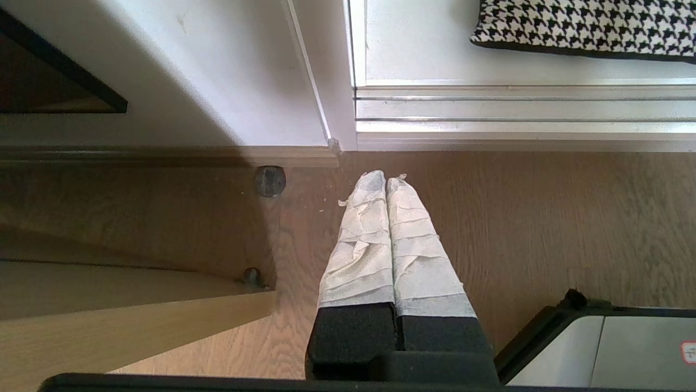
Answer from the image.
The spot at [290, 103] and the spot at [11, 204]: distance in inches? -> They're about 25.3in apart.
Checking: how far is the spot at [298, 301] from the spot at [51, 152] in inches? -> approx 21.3in
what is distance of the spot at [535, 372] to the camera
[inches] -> It's roughly 15.0in from the lens.
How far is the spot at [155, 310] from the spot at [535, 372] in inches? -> 15.0in or so.
